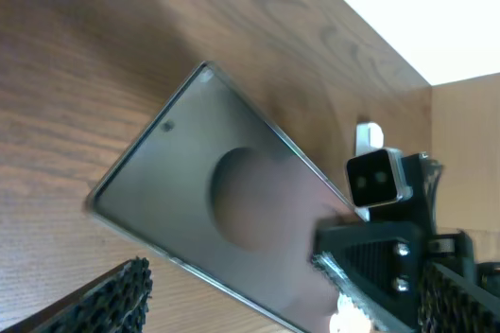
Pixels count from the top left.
Query: In the tool frame, what is the left/right and up/down move toward the phone at (213,190)?
(A) left by 3.1 cm and up by 1.1 cm (B) right by 3.1 cm and up by 1.1 cm
Result: (A) left by 3.1 cm and up by 1.1 cm
Query: Compute the distance along the gripper's forward axis from the finger tips to the phone at (213,190).
(A) 3.6 cm (B) 1.9 cm
Result: (A) 3.6 cm
